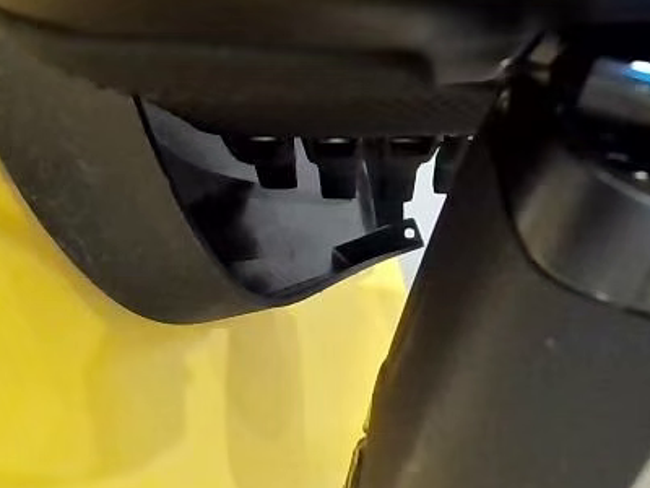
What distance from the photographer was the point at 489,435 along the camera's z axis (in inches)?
2.44

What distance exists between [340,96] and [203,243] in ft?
0.22

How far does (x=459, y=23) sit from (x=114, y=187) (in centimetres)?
8.8

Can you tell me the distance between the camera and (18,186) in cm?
12.2

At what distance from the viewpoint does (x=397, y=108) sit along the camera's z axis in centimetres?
7.2

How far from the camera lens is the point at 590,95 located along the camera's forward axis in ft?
0.16

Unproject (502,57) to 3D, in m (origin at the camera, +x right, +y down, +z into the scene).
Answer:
(0.019, -0.020, 0.051)

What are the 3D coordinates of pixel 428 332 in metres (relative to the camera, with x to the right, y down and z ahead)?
(0.014, 0.012, 0.064)

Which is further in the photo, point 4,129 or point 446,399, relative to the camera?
point 4,129

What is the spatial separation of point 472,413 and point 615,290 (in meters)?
0.02

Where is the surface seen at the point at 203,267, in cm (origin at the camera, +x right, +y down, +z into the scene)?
(-2.9, 0.6, 12.1)

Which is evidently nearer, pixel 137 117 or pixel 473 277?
pixel 473 277

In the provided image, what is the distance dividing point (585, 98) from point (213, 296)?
103 millimetres

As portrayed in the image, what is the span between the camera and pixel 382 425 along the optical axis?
0.07m

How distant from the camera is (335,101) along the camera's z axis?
0.222 ft

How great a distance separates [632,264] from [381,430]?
0.04m

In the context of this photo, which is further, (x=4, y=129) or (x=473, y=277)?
(x=4, y=129)

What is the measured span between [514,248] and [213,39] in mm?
39

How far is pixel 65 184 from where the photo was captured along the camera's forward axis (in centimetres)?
11.5

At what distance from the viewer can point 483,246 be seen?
5.5 centimetres

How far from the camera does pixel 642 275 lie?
48 mm
